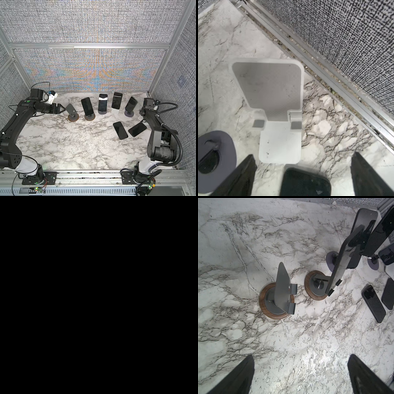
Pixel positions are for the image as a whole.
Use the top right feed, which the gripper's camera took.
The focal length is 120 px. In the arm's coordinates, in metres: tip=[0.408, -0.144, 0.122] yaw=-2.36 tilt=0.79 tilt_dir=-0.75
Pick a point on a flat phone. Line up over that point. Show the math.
Flat phone: pixel (304, 187)
Going straight down, the gripper lands at: (299, 148)
Error right in the picture: about 0.007 m
Error up in the picture: about -0.051 m
Picture right, in the arm's axes = (cos(yaw), sin(yaw)) = (cos(-2.36), sin(-2.36)) = (-0.710, -0.704)
Picture up, in the arm's axes = (-sin(yaw), cos(yaw)) = (0.704, -0.710)
Move = error right * picture right + error up * picture up = 0.007 * (-0.710, -0.704) + (-0.051) * (0.704, -0.710) = (-0.041, 0.031) m
New position = tip + move = (0.408, -0.144) + (-0.041, 0.031) = (0.367, -0.113) m
Length of the move = sqrt((-0.041)^2 + 0.031^2) = 0.051 m
Lined up before moving (within 0.02 m)? 0.051 >= 0.02, so no
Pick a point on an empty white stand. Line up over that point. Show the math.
Empty white stand: pixel (274, 93)
Going straight down, the gripper lands at: (299, 148)
Error right in the picture: about -0.024 m
Error up in the picture: about 0.057 m
Picture right, in the arm's axes = (cos(yaw), sin(yaw)) = (cos(-2.36), sin(-2.36)) = (-0.710, -0.704)
Picture up, in the arm's axes = (-sin(yaw), cos(yaw)) = (0.704, -0.710)
Move = error right * picture right + error up * picture up = -0.024 * (-0.710, -0.704) + 0.057 * (0.704, -0.710) = (0.057, -0.024) m
New position = tip + move = (0.408, -0.144) + (0.057, -0.024) = (0.465, -0.168) m
Length of the move = sqrt(0.057^2 + (-0.024)^2) = 0.062 m
Lined up before moving (within 0.02 m)? 0.062 >= 0.02, so no
